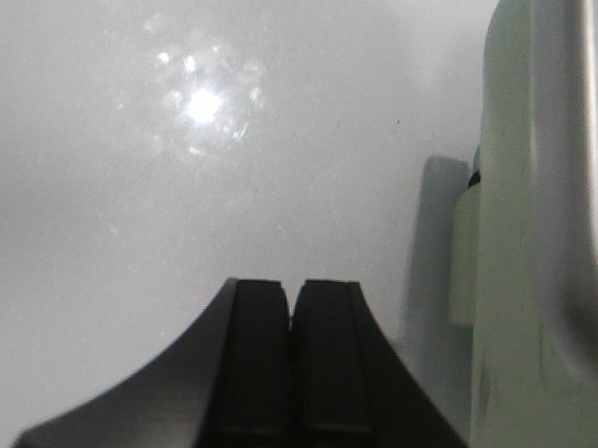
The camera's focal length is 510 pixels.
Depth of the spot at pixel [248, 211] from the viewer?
31.7 centimeters
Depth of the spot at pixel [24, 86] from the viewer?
30.3 centimeters
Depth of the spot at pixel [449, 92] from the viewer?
37.3 centimeters
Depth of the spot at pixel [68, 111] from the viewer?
30.6 centimeters
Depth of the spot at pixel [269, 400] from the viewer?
8.0 centimeters
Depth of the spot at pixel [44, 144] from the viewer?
29.8 centimeters
